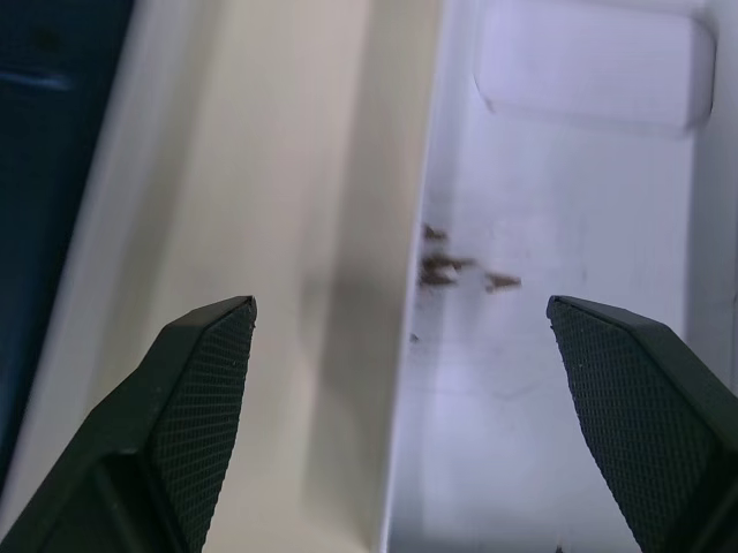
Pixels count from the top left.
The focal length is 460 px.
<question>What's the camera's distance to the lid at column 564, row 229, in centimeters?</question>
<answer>13.3 centimeters.</answer>
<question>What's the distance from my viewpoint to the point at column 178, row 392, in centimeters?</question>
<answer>6.3 centimeters.</answer>
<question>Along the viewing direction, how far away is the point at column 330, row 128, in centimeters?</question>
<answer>13.4 centimeters.</answer>
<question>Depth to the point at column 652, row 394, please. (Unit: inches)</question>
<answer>2.6 inches.</answer>
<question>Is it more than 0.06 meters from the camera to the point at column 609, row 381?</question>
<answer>Yes.</answer>
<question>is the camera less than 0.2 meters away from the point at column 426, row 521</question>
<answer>Yes.</answer>
